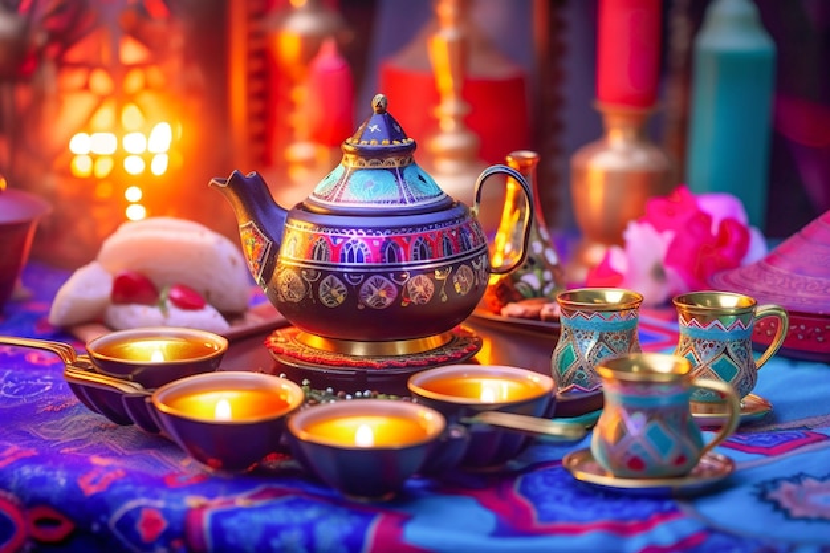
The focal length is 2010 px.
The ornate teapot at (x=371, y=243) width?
0.19 metres
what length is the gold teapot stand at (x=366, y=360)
0.14 metres
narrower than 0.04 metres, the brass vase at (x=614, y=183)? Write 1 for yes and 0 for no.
0
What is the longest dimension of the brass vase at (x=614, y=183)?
0.16 metres
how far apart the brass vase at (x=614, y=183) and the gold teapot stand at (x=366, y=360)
0.52 metres
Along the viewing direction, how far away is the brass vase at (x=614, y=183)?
1.79 metres
